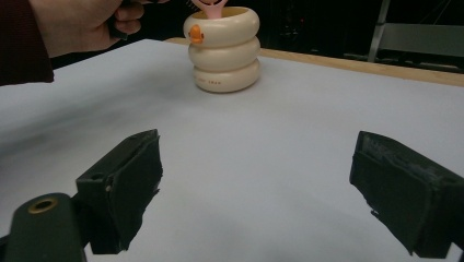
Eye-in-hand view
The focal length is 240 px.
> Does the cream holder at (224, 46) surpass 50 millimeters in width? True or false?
true
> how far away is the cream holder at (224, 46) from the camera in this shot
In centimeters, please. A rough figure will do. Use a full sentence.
Seen from the camera, the cream holder at (224, 46) lies at a depth of 30 centimeters.
